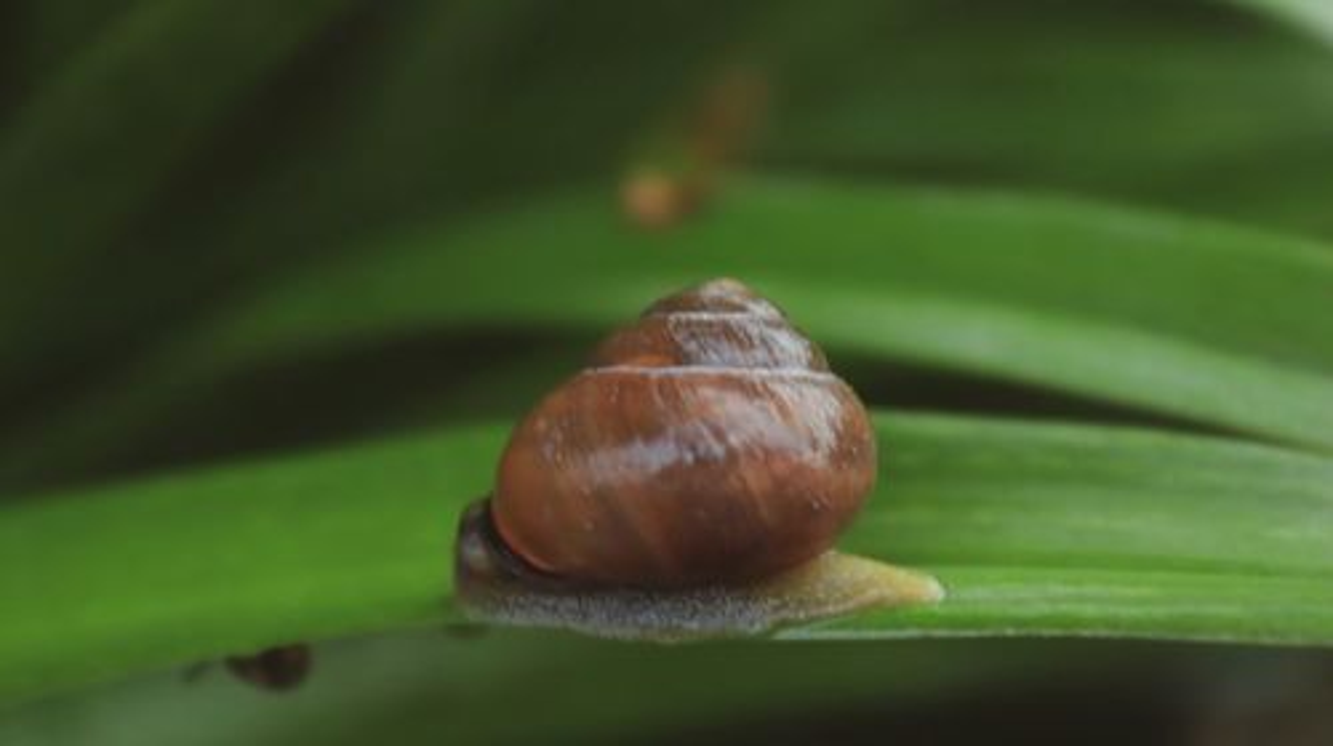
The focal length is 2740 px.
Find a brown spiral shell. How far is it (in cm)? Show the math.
Location: (689, 451)
Edge pixels: (494, 518), (857, 398)
Apparent size = √((857 - 494)² + (518 - 398)²) = 382 px
True size ≈ 1.9 cm
Depth = focal length · true size / apparent size = 2740 · 1.9 / 382 = 13.6 cm
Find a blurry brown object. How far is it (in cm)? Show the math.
Location: (699, 150)
Edge pixels: (638, 225), (761, 75)
Apparent size = √((761 - 638)² + (225 - 75)²) = 194 px
True size ≈ 1.3 cm
Depth = focal length · true size / apparent size = 2740 · 1.3 / 194 = 18.4 cm
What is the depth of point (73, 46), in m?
0.164
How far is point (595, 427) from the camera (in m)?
0.138
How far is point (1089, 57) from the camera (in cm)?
19.3
